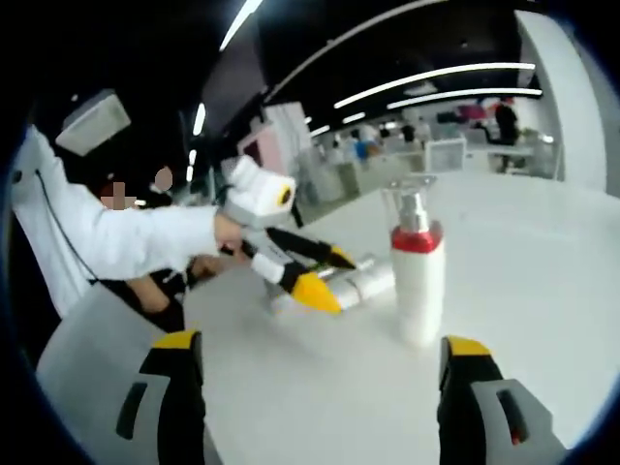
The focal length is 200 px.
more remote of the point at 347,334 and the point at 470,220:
the point at 470,220
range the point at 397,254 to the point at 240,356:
24.1 cm
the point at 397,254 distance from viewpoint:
15.2 cm
